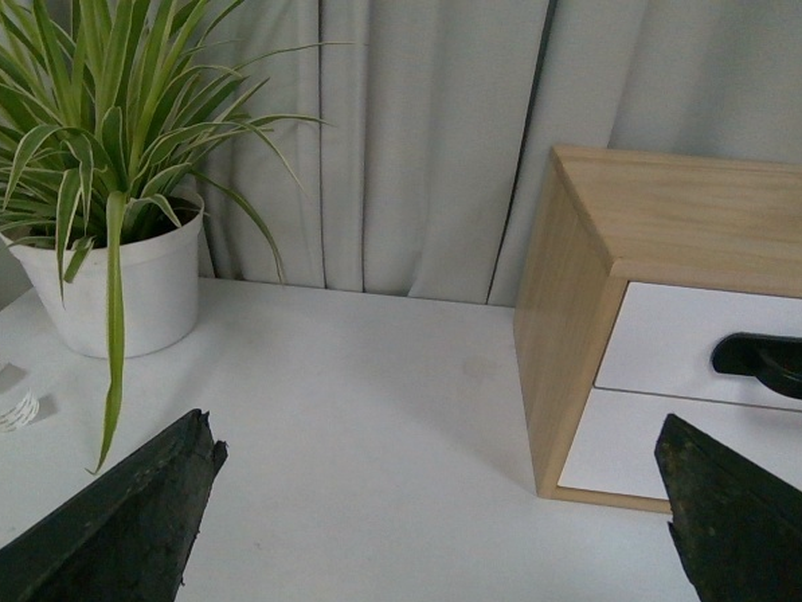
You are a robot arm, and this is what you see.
the handle left-right offset: 9 inches to the right
the drawer @ (668, 329) sideways correction: 6 inches to the right
distance camera to the handle: 12 inches
depth at the drawer @ (668, 329): 13 inches
